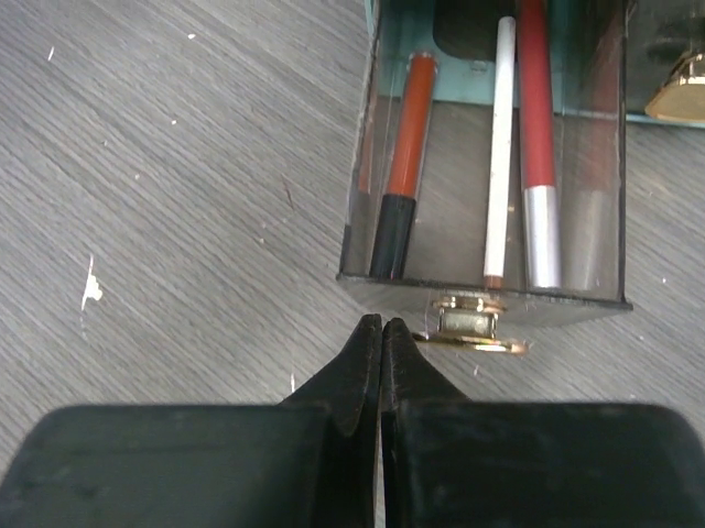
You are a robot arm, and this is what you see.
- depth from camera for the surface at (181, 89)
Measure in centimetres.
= 23.0
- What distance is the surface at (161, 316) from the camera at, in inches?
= 8.1
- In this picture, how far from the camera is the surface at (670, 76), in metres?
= 0.166
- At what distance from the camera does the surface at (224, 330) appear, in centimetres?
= 20.2
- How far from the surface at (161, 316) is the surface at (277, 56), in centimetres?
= 13.0
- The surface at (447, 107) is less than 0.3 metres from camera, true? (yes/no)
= Yes.
